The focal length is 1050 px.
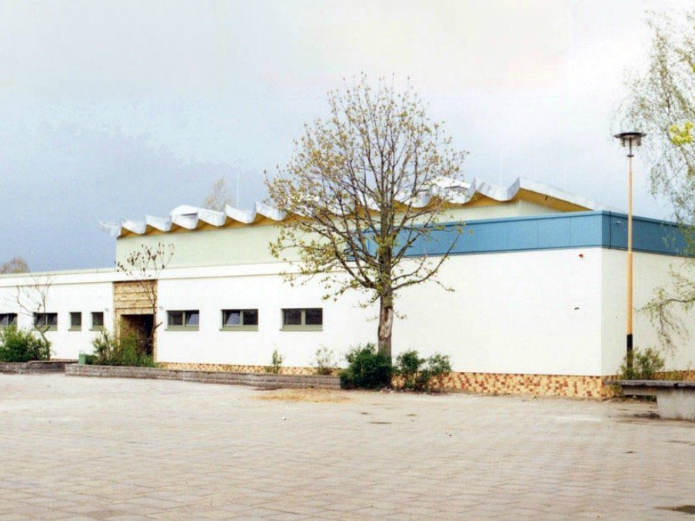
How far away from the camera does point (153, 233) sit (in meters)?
42.6

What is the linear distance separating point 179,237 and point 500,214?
15058 millimetres

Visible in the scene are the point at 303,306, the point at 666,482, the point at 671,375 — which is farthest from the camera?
the point at 303,306

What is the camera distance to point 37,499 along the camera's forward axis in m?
9.37

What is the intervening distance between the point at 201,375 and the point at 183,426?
15.0m

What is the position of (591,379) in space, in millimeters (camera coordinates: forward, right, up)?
(25469, 5944, -2891)

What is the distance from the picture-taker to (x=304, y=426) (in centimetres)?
1726

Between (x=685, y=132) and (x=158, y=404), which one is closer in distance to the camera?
(x=685, y=132)

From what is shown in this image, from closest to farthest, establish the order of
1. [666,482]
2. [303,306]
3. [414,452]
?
[666,482] < [414,452] < [303,306]

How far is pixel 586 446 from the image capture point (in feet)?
46.7

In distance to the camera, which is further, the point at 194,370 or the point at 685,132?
the point at 194,370

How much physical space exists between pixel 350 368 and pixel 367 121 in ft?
21.9

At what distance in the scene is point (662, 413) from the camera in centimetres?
1937

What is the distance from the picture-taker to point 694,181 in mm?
25529

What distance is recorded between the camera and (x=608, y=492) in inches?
390

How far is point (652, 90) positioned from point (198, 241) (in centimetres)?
2007

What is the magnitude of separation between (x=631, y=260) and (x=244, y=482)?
16.6 metres

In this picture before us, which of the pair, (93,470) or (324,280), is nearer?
(93,470)

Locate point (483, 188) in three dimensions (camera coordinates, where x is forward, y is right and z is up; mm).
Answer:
(31412, 4089, 2165)

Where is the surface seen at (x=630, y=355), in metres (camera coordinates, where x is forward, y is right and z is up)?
(24.63, 6.68, -2.24)

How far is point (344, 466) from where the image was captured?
1197cm

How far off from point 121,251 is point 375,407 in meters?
24.2

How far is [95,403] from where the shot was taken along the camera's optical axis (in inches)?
884
